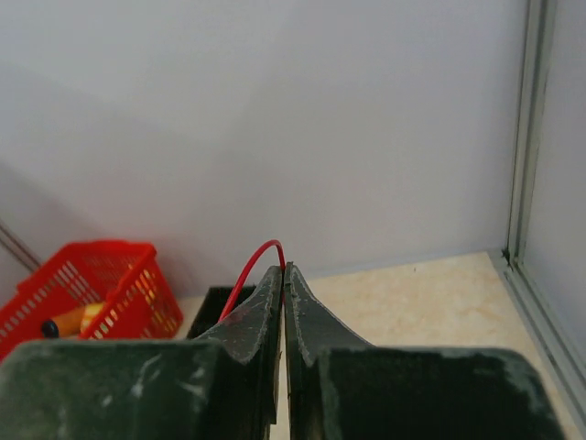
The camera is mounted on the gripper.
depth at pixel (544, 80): 57.6 cm
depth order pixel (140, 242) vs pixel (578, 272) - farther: pixel (140, 242)
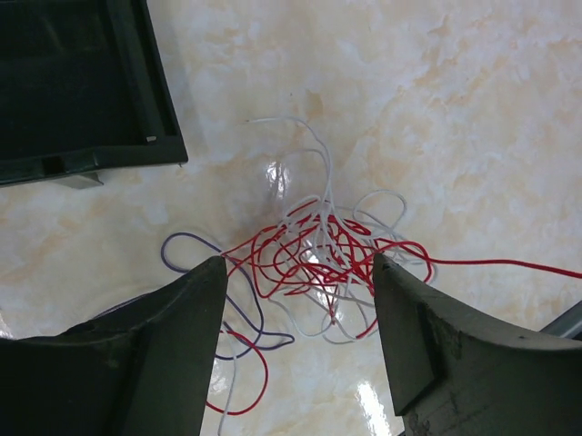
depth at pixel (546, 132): 34.4 cm
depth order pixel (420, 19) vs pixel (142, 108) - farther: pixel (420, 19)
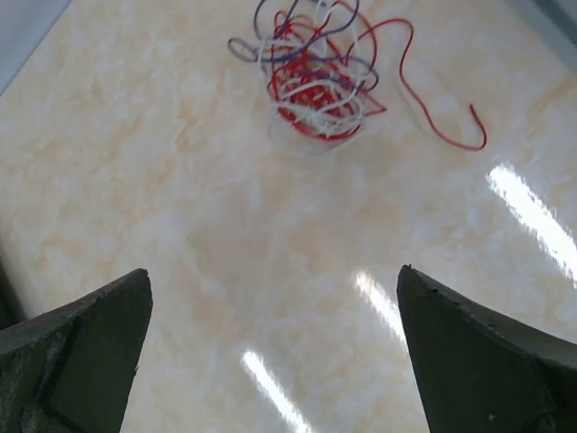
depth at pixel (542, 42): 25.9 cm
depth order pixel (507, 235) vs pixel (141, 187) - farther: pixel (141, 187)
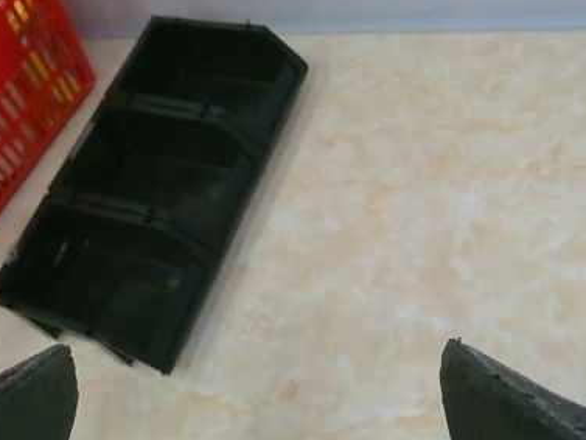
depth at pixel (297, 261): 58.2 cm
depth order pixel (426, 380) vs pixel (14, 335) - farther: pixel (14, 335)
